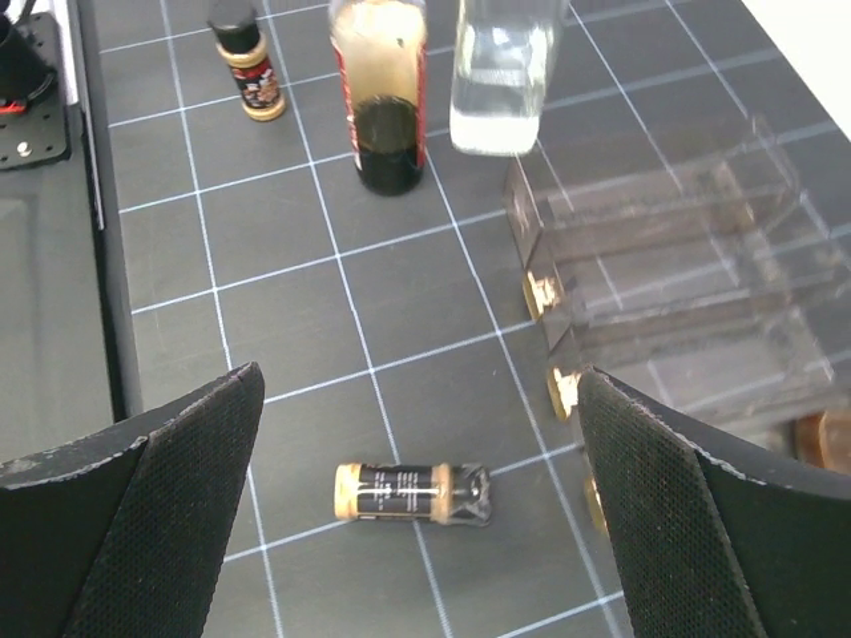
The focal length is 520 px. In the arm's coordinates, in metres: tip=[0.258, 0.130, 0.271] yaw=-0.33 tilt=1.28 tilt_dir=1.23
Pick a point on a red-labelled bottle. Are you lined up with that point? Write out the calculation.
Red-labelled bottle: pixel (379, 36)
Spot straight below the gripper: (409, 475)
Offset right in the image ≈ -0.027 m
Offset up in the image ≈ 0.252 m
Image right, in the arm's axes = (cos(yaw), sin(yaw)) = (cos(-0.33), sin(-0.33)) = (0.946, -0.324)
Image up, in the arm's axes = (-sin(yaw), cos(yaw)) = (0.324, 0.946)
Move = offset right × image right + offset up × image up = -0.027 × (0.946, -0.324) + 0.252 × (0.324, 0.946) = (0.056, 0.247) m
New position = tip + move = (0.258, 0.130) + (0.056, 0.247) = (0.314, 0.377) m
Distance to move = √(0.056² + 0.247²) = 0.253 m
Lined up (within 0.02 m)? 0.253 ≥ 0.02, so no
